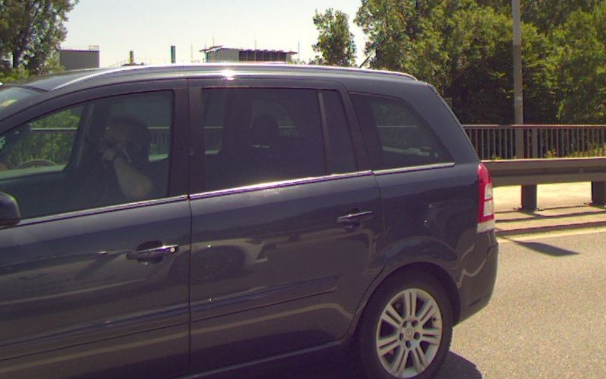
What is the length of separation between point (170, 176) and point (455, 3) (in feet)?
164

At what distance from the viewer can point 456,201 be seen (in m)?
4.03

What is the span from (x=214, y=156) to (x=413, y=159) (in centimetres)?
102

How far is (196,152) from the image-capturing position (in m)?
3.57

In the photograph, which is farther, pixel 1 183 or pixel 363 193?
pixel 363 193

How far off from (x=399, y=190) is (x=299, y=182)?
0.54 metres

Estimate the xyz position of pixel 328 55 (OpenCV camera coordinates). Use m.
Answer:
(1.51, -7.89, 45.42)

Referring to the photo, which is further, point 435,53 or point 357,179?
point 435,53

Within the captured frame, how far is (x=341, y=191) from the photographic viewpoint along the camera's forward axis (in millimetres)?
3666

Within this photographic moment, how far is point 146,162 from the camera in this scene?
4656 millimetres

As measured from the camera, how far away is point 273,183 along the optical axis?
351 centimetres

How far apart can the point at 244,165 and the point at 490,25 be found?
4281 cm

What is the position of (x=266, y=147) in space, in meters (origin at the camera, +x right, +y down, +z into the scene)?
(-0.17, -0.19, 3.50)

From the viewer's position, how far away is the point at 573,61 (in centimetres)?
4423

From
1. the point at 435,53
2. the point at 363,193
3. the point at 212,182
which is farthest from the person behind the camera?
the point at 435,53

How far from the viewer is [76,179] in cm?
299

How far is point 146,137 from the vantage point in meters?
4.63

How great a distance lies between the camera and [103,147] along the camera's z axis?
317 centimetres

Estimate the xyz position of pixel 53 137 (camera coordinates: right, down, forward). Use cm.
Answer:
(-101, -20, 304)

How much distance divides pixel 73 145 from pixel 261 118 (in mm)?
880

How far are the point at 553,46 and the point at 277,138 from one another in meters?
49.5

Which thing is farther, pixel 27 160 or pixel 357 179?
pixel 357 179

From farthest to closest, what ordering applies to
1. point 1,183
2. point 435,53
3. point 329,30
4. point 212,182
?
point 435,53
point 329,30
point 212,182
point 1,183
